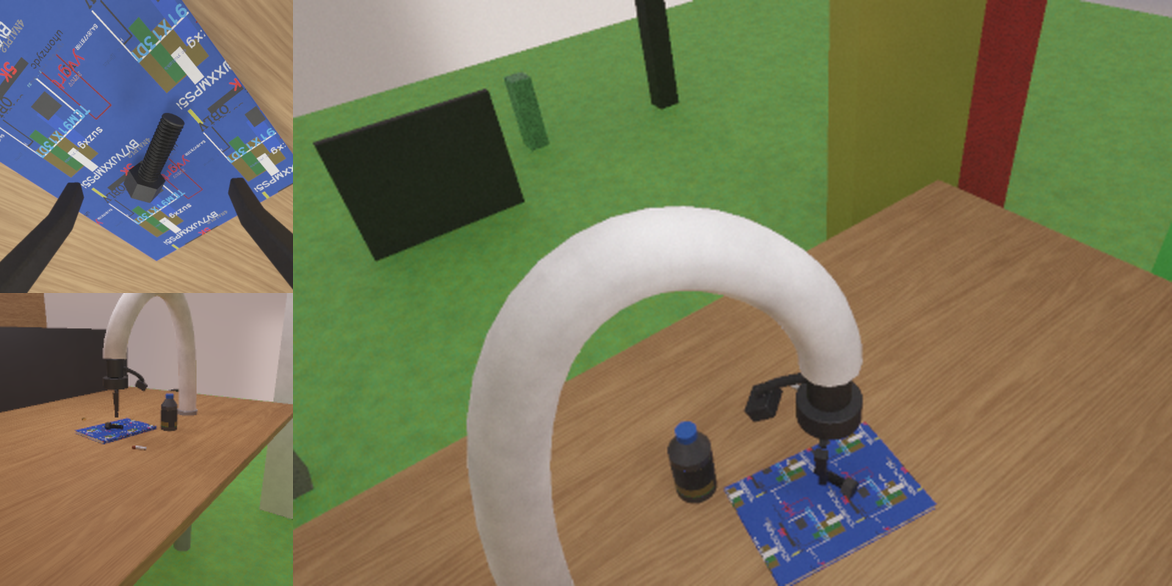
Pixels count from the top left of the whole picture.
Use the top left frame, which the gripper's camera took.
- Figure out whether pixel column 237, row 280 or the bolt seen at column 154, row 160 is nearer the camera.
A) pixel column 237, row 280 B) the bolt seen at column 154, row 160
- B
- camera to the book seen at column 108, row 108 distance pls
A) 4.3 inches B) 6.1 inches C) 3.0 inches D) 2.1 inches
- B
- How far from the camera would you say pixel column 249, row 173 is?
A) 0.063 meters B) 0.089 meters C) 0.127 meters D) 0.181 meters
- D
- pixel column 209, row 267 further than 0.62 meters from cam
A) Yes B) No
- B
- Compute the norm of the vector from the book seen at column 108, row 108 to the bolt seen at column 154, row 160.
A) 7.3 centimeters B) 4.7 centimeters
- B
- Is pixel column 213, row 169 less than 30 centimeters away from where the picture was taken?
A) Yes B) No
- A
